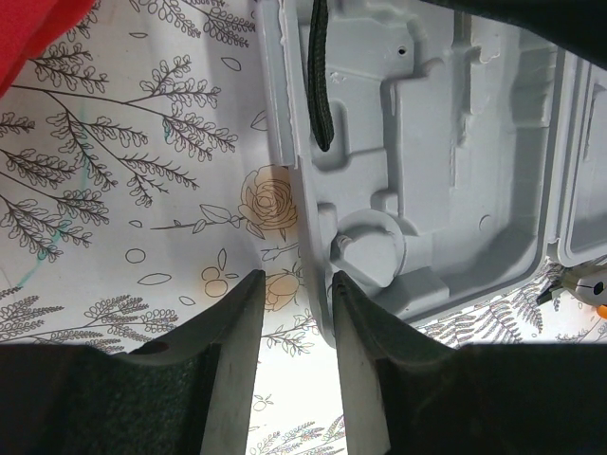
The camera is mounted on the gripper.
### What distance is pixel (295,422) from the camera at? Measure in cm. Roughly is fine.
18 cm

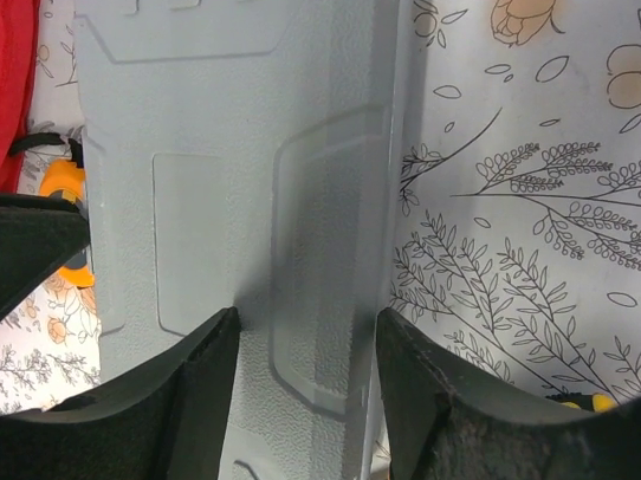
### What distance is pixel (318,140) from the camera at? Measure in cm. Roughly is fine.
14 cm

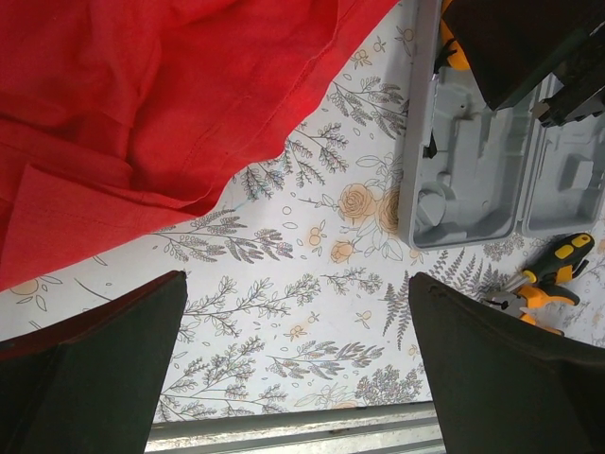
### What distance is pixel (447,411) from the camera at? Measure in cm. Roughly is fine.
11 cm

